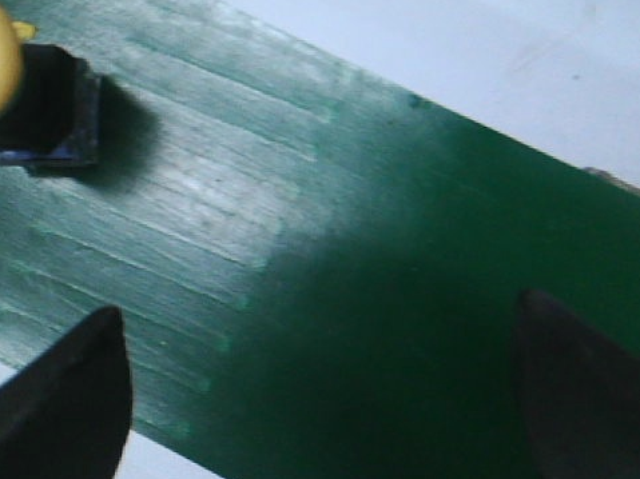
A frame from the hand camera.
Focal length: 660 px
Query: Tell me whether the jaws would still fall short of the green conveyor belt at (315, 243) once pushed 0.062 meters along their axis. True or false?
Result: True.
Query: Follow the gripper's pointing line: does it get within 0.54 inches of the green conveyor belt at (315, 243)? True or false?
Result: False.
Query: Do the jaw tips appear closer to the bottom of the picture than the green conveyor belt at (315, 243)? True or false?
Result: True.
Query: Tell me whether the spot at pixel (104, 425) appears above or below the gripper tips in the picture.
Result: Below.
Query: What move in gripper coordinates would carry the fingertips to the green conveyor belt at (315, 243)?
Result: Left: 0.003 meters, then down: 0.032 meters, then forward: 0.106 meters.
